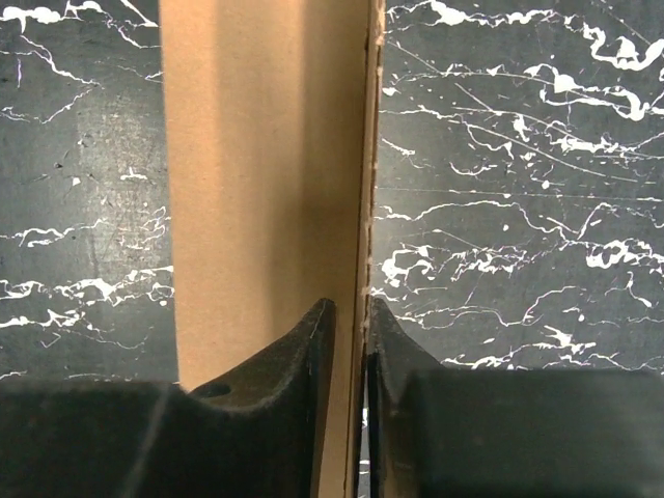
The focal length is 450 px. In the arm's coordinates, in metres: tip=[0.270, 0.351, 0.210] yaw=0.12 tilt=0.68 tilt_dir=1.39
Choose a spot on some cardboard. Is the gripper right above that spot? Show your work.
Cardboard: pixel (268, 77)
Where the gripper would land: (295, 221)
Error right in the image: about -0.022 m
Error up in the image: about 0.072 m
Image right, in the arm's axes = (cos(yaw), sin(yaw)) = (cos(0.12), sin(0.12)) = (0.993, 0.120)
Image up, in the arm's axes = (-sin(yaw), cos(yaw)) = (-0.120, 0.993)
Move = error right * image right + error up * image up = -0.022 * (0.993, 0.120) + 0.072 * (-0.120, 0.993) = (-0.030, 0.069) m
New position = tip + move = (0.270, 0.351) + (-0.030, 0.069) = (0.240, 0.420) m
Length of the move = sqrt((-0.030)^2 + 0.069^2) = 0.075 m
Lined up (within 0.02 m)? 0.075 >= 0.02, so no
